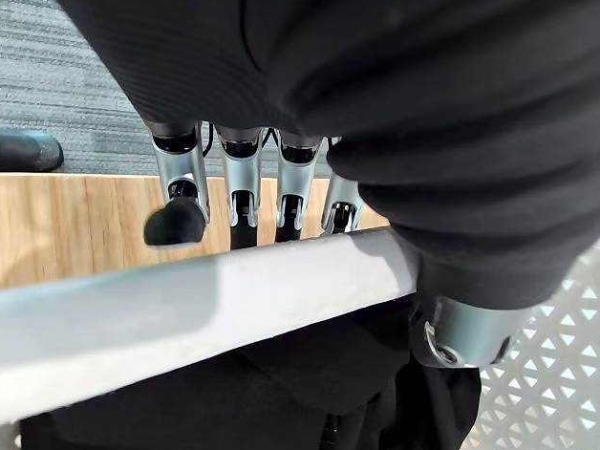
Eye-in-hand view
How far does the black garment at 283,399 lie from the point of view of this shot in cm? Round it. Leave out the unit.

9

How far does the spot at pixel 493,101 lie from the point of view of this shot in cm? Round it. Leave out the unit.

4

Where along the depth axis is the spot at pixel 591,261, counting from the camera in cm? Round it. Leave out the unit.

13

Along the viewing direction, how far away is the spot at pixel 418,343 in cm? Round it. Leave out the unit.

8

